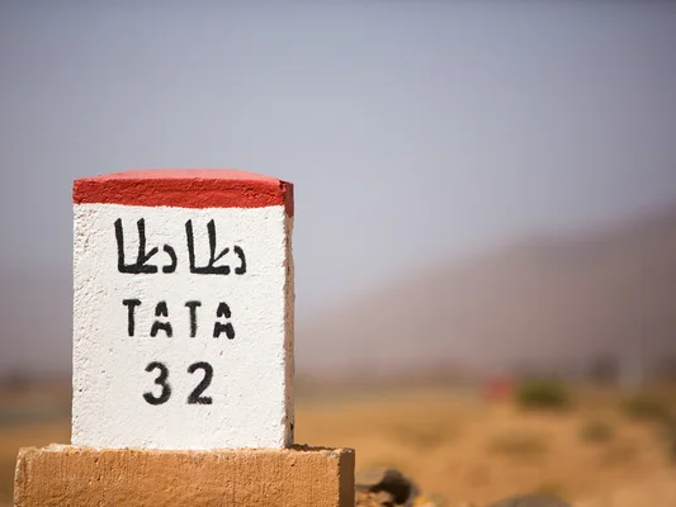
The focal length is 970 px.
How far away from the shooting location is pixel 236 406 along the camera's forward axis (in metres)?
6.07

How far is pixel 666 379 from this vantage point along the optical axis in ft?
215

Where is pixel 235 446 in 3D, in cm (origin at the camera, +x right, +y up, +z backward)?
(-64, -121, -607)

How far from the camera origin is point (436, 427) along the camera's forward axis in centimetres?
3058

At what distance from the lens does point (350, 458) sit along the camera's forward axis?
6.27 meters

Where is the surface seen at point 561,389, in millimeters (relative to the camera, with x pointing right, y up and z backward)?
(8350, -5101, -36128)

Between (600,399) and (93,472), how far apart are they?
4370cm

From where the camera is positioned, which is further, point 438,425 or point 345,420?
point 345,420

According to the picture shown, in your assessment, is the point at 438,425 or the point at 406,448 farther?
the point at 438,425

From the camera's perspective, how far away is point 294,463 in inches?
232

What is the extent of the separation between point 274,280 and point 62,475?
69.3 inches

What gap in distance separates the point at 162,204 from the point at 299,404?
51182 mm

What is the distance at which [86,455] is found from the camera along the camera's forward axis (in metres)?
5.97

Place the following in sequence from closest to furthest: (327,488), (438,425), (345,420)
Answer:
(327,488) < (438,425) < (345,420)

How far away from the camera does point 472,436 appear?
26.4 meters

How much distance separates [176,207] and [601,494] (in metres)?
12.6

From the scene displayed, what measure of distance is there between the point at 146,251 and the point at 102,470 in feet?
4.54

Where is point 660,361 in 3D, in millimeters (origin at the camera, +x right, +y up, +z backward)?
(24934, -8393, -74665)

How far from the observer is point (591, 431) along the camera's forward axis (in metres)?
24.2

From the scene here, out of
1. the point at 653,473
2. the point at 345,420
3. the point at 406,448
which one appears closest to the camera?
the point at 653,473

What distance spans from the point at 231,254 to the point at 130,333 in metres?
0.82

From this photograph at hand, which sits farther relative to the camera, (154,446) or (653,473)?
(653,473)

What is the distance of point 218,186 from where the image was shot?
20.3 feet
